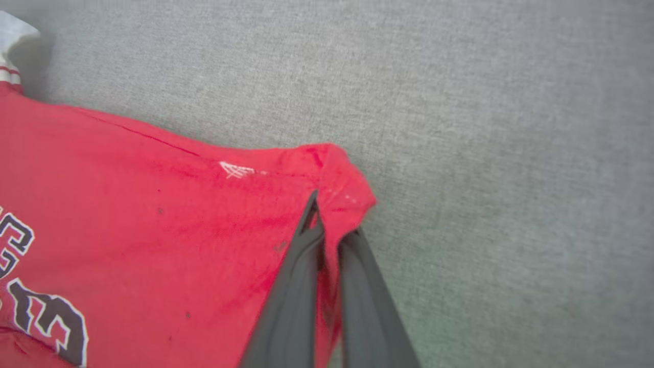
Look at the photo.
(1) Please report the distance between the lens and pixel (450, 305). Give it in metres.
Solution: ~0.112 metres
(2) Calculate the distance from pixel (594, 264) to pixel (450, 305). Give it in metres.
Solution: ~0.066 metres
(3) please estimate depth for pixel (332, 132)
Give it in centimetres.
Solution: ~13.8 centimetres
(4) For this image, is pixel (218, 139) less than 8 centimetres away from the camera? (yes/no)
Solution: no
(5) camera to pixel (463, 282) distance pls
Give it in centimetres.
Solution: ~11.3 centimetres
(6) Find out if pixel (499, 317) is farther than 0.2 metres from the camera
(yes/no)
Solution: no
